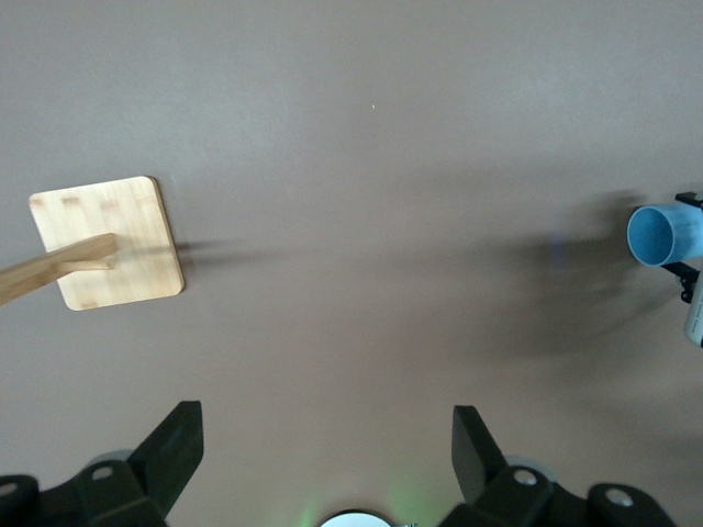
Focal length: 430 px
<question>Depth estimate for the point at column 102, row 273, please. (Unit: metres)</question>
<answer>0.565 metres or so.</answer>
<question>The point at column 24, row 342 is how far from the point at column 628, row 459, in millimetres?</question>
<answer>About 943 millimetres, straight-line.</answer>
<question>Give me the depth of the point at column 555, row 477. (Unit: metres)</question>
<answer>0.693 metres from the camera.</answer>
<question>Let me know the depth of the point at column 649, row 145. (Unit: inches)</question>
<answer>About 21.8 inches from the camera.</answer>
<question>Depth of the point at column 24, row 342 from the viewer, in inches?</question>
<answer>It's roughly 23.5 inches from the lens.</answer>
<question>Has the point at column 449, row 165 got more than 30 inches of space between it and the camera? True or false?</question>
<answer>false</answer>
